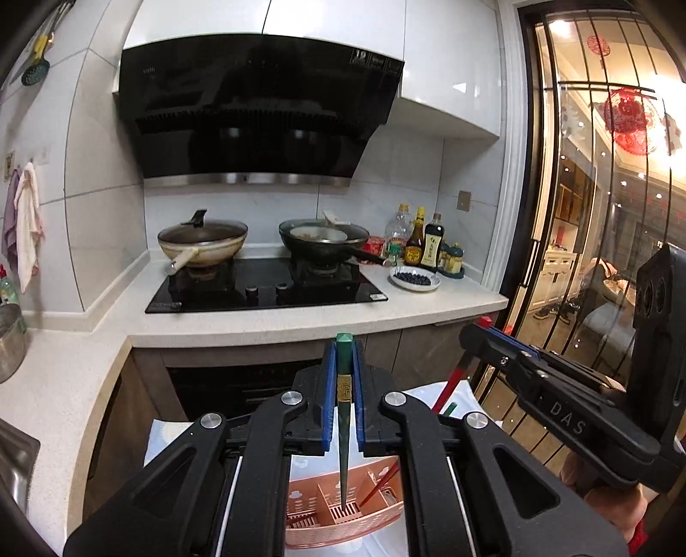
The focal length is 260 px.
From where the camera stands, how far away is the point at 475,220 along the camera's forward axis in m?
1.086

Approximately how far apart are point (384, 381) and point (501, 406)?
141.0 centimetres

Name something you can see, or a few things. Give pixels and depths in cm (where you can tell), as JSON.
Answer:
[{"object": "glass door", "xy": [600, 214]}, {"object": "green chopstick", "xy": [344, 429]}, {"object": "counter", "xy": [300, 321], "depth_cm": 68.2}, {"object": "pink caddy", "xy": [343, 527]}, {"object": "hob", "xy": [266, 291], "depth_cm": 81.0}, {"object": "blueberry dish", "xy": [414, 279], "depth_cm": 99.8}]

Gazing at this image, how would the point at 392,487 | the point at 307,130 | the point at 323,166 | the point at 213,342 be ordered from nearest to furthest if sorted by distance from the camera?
the point at 392,487 < the point at 213,342 < the point at 307,130 < the point at 323,166

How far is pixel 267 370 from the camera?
690 mm

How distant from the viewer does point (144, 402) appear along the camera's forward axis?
0.534m

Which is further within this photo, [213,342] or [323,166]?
[323,166]

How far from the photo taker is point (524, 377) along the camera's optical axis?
9.4cm

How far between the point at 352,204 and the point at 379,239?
0.697ft

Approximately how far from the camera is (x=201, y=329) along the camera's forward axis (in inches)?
23.01

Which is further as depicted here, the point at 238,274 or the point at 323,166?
the point at 323,166

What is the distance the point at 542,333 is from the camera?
7.559 feet

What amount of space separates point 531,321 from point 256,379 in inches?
121.42

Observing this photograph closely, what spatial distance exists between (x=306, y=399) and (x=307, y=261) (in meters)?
0.836

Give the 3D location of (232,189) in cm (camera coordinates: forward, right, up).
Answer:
(99.3, -46.4, 37.1)

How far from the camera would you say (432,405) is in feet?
1.669

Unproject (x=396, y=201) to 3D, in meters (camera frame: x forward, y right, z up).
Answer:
(1.271, 0.265, 0.388)

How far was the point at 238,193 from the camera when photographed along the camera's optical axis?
100.6cm
